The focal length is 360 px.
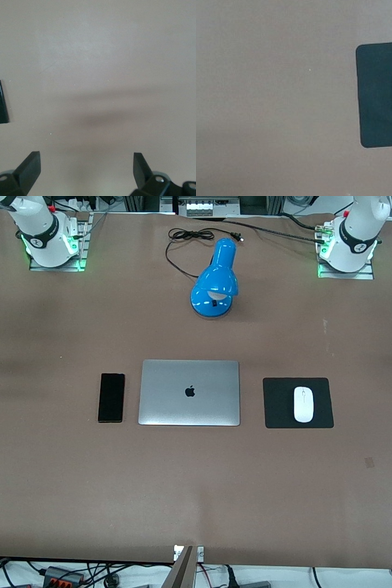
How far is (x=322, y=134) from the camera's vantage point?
573 millimetres

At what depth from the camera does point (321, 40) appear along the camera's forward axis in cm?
55.6

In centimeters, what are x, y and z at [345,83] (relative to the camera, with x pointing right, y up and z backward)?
(8.0, 2.2, -56.2)

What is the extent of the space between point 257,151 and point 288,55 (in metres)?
0.162

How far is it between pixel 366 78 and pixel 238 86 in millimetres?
200

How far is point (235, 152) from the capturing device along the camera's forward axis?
22.98 inches

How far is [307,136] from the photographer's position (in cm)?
57.5

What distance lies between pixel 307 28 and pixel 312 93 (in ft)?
0.327

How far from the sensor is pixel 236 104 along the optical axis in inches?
22.60

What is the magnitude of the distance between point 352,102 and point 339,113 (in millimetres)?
27

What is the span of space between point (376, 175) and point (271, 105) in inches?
8.06

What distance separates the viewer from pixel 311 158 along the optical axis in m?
0.578

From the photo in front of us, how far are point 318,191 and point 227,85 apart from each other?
0.227m

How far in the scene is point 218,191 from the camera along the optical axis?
0.593 metres

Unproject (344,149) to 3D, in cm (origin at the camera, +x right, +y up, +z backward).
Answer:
(8.1, -8.2, -57.4)

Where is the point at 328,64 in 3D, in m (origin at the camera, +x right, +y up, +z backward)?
(0.053, 0.051, -0.560)

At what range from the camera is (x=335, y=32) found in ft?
1.816

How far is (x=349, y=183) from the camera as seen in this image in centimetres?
58.0
